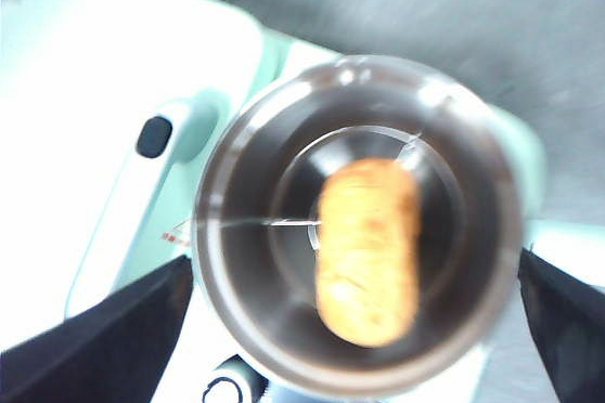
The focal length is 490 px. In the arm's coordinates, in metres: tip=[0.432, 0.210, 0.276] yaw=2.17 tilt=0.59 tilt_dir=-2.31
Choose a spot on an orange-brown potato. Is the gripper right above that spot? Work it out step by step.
Orange-brown potato: pixel (368, 249)
Going straight down, the gripper lands at: (387, 261)
Gap right in the image ≈ -0.009 m
Gap up in the image ≈ 0.005 m
Image right, in the arm's axes = (cos(yaw), sin(yaw)) = (cos(2.17), sin(2.17)) = (-0.564, 0.826)
Image up, in the arm's axes = (-sin(yaw), cos(yaw)) = (-0.826, -0.564)
Move = gap right × image right + gap up × image up = -0.009 × (-0.564, 0.826) + 0.005 × (-0.826, -0.564) = (0.001, -0.010) m
Target = tip + move = (0.432, 0.210) + (0.001, -0.010) = (0.433, 0.200) m
Length of the move = √(0.001² + (-0.010)²) = 0.010 m
Lined up (within 0.02 m)? 0.010 < 0.02, so yes
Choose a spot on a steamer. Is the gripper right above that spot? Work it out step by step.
Steamer: pixel (358, 220)
Going straight down, the gripper lands at: (387, 261)
Gap right in the image ≈ -0.013 m
Gap up in the image ≈ 0.018 m
Image right, in the arm's axes = (cos(yaw), sin(yaw)) = (cos(2.17), sin(2.17)) = (-0.564, 0.826)
Image up, in the arm's axes = (-sin(yaw), cos(yaw)) = (-0.826, -0.564)
Move = gap right × image right + gap up × image up = -0.013 × (-0.564, 0.826) + 0.018 × (-0.826, -0.564) = (-0.008, -0.021) m
Target = tip + move = (0.432, 0.210) + (-0.008, -0.021) = (0.424, 0.189) m
Length of the move = √((-0.008)² + (-0.021)²) = 0.022 m
Lined up (within 0.02 m)? 0.022 ≥ 0.02, so no
